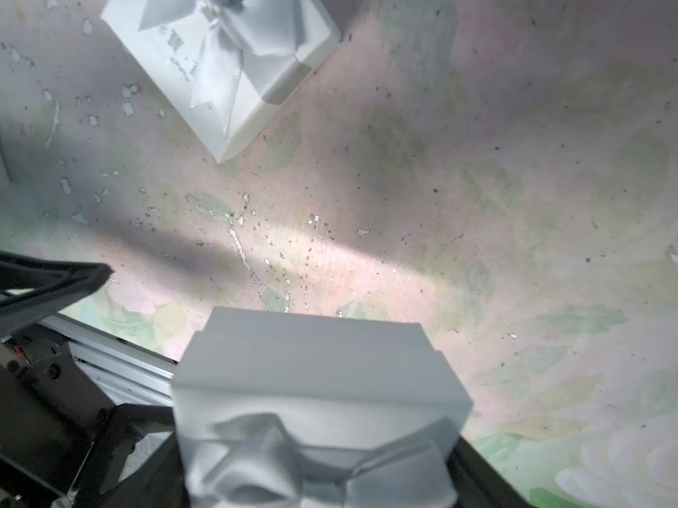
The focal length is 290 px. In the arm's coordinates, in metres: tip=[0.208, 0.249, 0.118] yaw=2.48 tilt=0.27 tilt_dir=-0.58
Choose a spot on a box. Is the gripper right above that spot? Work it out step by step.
Box: at (163, 46)
Going straight down, the gripper lands at: (350, 267)
Gap right in the image ≈ -0.081 m
Gap up in the image ≈ 0.108 m
Image right, in the arm's axes = (cos(yaw), sin(yaw)) = (cos(2.48), sin(2.48)) = (-0.789, 0.614)
Image up, in the arm's axes = (-sin(yaw), cos(yaw)) = (-0.614, -0.789)
Move = gap right × image right + gap up × image up = -0.081 × (-0.789, 0.614) + 0.108 × (-0.614, -0.789) = (-0.002, -0.135) m
New position = tip + move = (0.208, 0.249) + (-0.002, -0.135) = (0.206, 0.114) m
Distance to move = √((-0.002)² + (-0.135)²) = 0.135 m
Lined up (within 0.02 m)? 0.135 ≥ 0.02, so no
